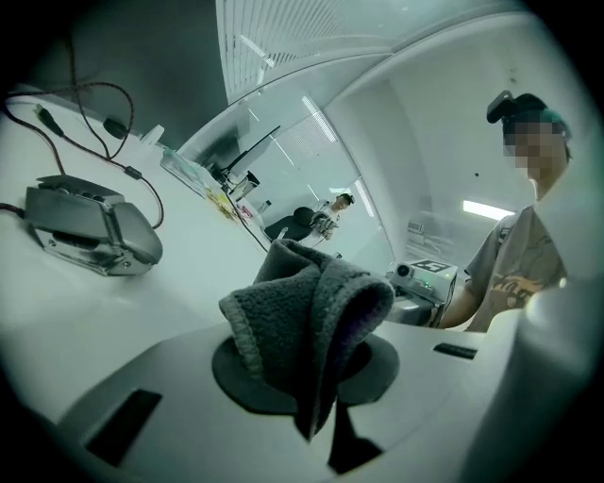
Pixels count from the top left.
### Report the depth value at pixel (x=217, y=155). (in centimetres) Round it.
About 75 cm.

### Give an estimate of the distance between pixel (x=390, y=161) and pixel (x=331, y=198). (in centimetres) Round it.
~141 cm

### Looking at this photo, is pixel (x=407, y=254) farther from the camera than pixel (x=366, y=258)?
Yes

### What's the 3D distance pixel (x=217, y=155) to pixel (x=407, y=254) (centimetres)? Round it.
Close to 434 cm.

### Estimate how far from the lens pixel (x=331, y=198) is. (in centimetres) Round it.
Pixel (x=331, y=198) sits about 211 cm away.

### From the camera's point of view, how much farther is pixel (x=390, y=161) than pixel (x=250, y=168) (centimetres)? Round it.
About 58 cm.

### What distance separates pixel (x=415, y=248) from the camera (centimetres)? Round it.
309 cm.

